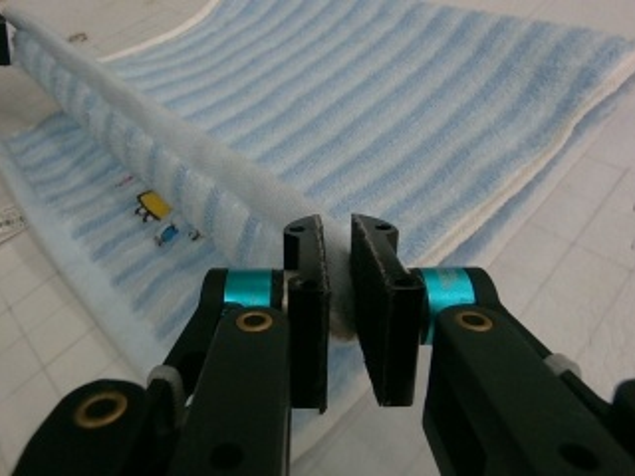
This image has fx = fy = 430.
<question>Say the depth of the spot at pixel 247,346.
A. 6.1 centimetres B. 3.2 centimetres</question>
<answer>A.</answer>
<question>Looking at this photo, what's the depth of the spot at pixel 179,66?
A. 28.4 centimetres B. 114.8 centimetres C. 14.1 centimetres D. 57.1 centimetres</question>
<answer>A.</answer>
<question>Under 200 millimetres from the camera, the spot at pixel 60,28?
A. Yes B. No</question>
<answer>B.</answer>
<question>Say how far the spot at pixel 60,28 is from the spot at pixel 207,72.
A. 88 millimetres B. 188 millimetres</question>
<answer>B.</answer>
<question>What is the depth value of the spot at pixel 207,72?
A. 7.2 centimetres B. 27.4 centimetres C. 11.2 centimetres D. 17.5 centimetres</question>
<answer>B.</answer>
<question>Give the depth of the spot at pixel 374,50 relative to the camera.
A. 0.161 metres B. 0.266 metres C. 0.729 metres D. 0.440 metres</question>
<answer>B.</answer>
